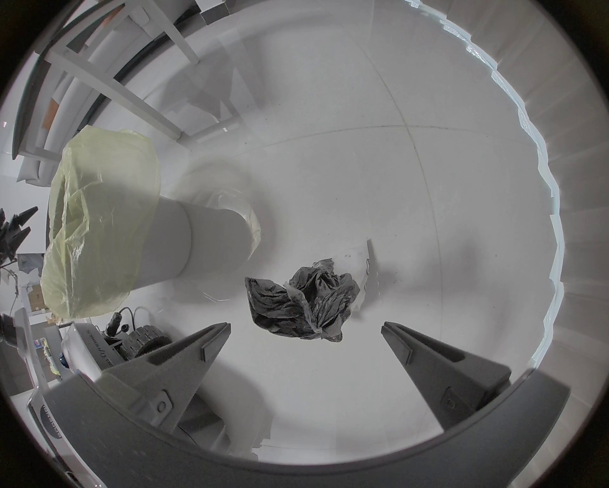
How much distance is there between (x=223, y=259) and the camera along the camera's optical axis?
292mm

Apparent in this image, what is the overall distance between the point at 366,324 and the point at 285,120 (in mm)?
411

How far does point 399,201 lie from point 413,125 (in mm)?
172

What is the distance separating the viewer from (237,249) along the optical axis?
288 millimetres

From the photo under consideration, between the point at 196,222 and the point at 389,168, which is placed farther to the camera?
the point at 196,222

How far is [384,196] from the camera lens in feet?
0.843

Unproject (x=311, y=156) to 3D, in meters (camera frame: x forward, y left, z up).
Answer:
(0.271, -0.013, 0.155)

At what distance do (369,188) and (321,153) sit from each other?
105 millimetres

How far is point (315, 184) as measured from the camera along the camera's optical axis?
271 millimetres

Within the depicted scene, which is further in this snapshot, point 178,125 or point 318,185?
point 178,125

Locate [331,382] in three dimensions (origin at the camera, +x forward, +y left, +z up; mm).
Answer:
(267, -56, -274)

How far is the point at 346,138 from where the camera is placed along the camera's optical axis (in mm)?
264

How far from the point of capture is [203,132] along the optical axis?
0.302 m

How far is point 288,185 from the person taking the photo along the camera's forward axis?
0.277 m

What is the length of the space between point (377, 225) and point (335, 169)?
4.68 inches

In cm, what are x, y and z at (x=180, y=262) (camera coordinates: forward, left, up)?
(28.1, 24.5, -3.5)

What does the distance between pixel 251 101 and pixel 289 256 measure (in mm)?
352

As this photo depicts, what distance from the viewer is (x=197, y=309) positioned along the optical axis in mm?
301

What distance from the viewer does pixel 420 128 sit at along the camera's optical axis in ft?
0.803

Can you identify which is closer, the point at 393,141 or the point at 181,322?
the point at 393,141

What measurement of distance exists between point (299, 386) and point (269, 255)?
0.277 m
